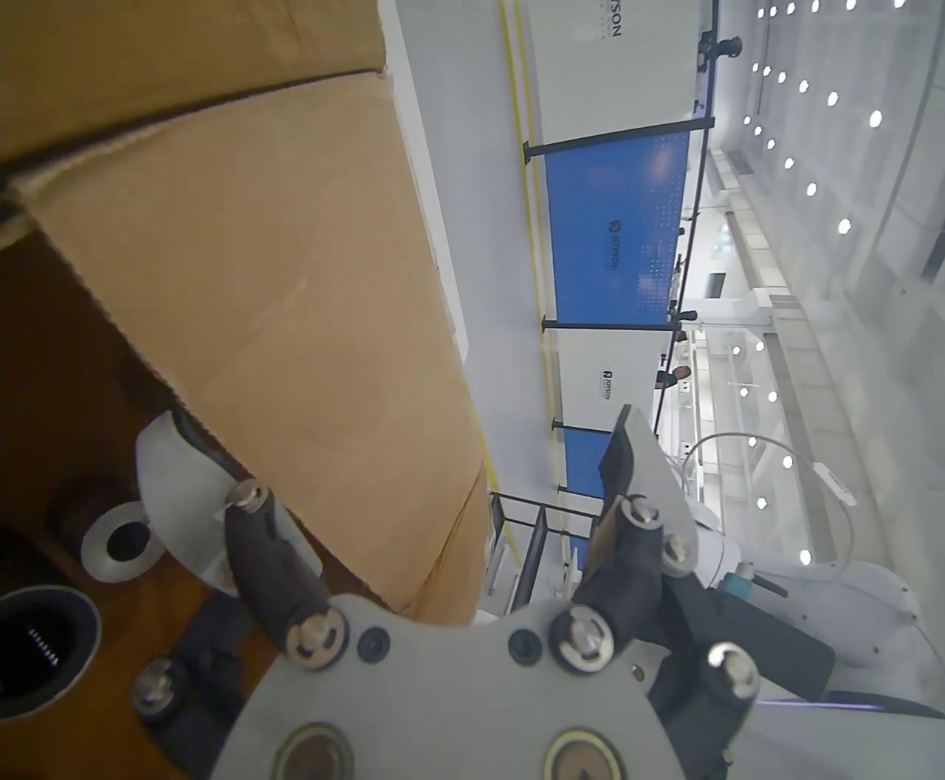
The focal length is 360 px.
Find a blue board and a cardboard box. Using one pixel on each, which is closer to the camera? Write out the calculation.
Blue board: at (615, 199), depth ≈ 241.5 cm
Cardboard box: at (254, 244), depth ≈ 8.6 cm
Depths: 8.6 < 241.5
Answer: cardboard box
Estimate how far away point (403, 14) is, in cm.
124.1
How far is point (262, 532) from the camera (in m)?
0.079
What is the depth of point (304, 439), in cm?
11.3
